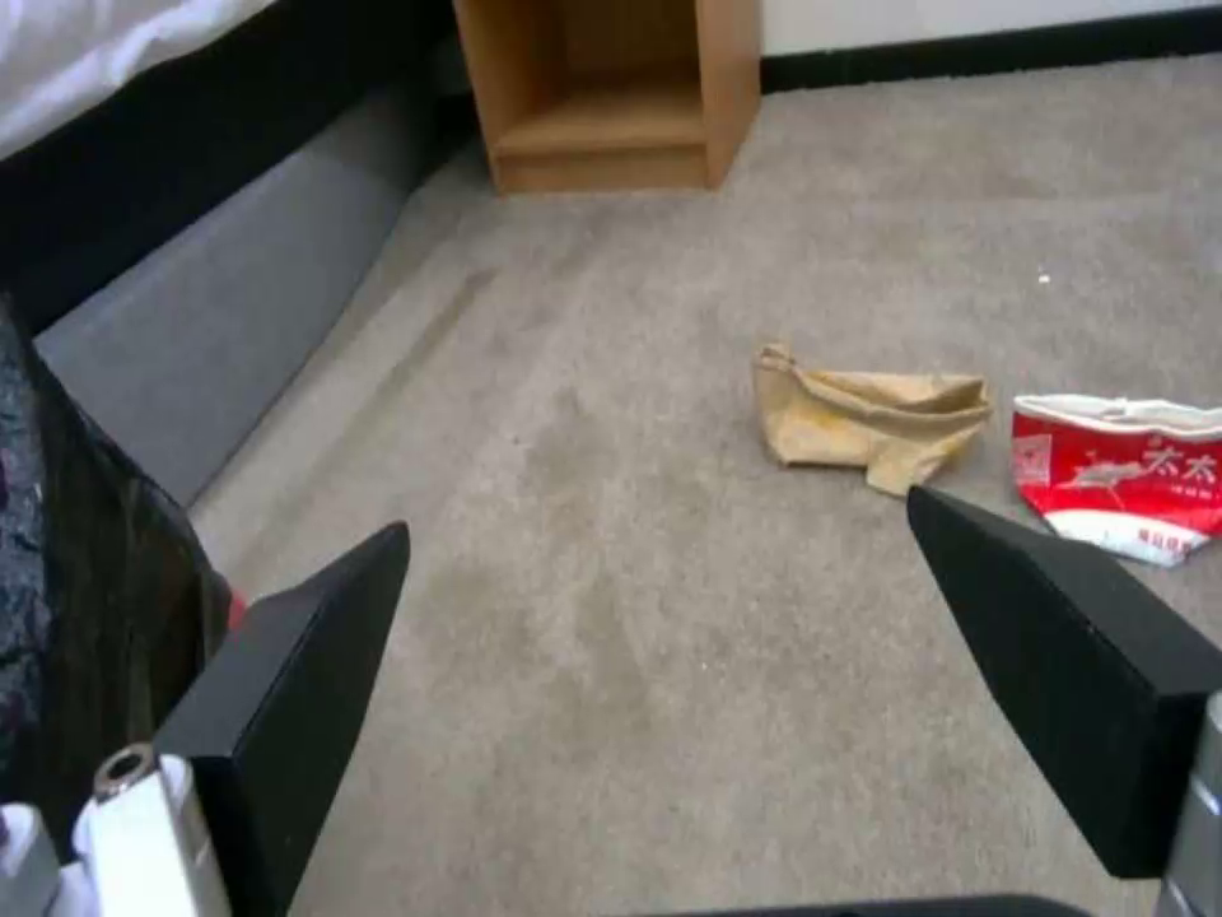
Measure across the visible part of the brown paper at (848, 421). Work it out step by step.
True size ≈ 16.7 cm
Opposite edges: (758, 407), (970, 441)
Size in the image = √((970 - 758)² + (441 - 407)²) = 215 px
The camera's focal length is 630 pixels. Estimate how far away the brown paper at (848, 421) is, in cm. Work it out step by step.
Distance = focal length × true size / size in the image = 630 × 16.7 / 215 = 48.9 cm
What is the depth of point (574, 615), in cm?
50.1
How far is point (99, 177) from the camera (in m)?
0.613
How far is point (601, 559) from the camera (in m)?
0.532
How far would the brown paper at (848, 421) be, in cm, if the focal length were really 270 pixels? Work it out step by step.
Distance = focal length × true size / size in the image = 270 × 16.7 / 215 = 21.0 cm
